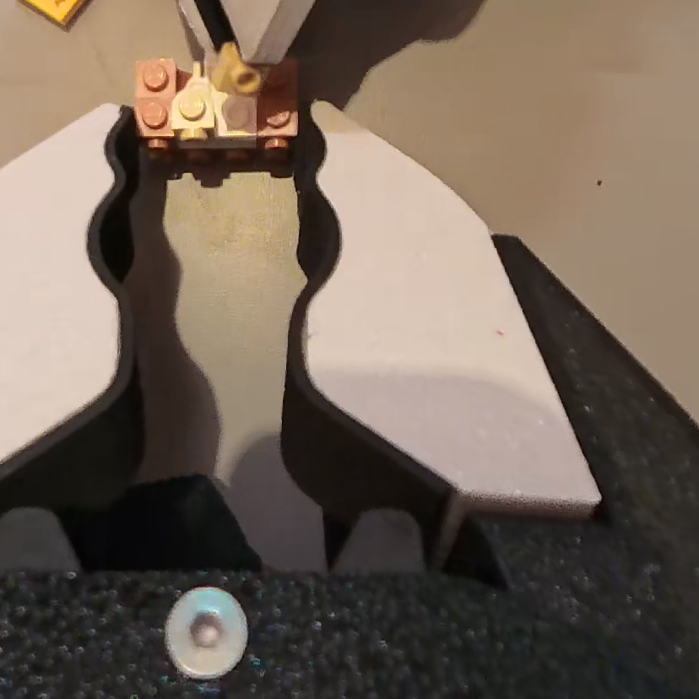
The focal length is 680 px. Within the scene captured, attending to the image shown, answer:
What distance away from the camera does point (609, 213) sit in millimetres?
150

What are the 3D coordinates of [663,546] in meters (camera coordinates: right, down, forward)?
(0.025, 0.015, 0.071)

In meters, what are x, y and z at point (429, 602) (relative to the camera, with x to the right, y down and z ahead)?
(0.005, 0.017, 0.059)

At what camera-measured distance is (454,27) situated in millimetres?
144

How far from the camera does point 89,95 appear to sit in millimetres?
136

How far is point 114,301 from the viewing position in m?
0.08

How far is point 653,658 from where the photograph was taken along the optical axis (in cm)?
6.4

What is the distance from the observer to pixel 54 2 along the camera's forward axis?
0.428 ft

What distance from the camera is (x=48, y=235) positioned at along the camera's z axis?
85 millimetres

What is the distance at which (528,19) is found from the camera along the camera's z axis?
5.74 inches

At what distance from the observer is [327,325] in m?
0.08
